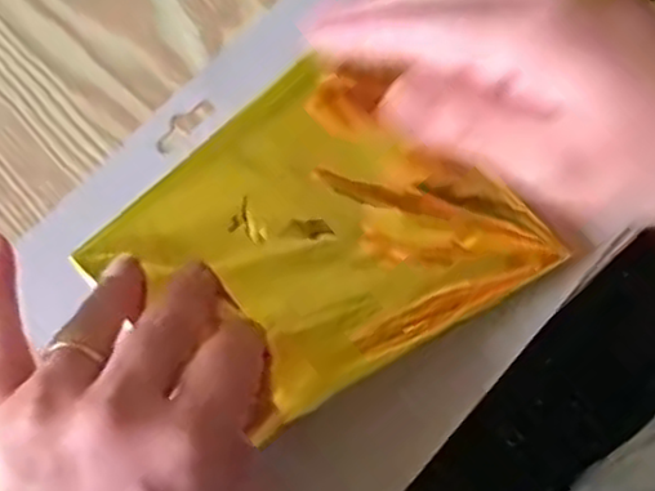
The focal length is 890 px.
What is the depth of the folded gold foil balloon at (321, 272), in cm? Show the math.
Endpoints: (257, 439), (530, 208)
Physical size ≈ 13.1 cm
Size in pixels = √((530 - 257)² + (439 - 208)²) = 358 px
Distance from the camera = focal length · physical size / size in pixels = 890 · 13.1 / 358 = 32.6 cm
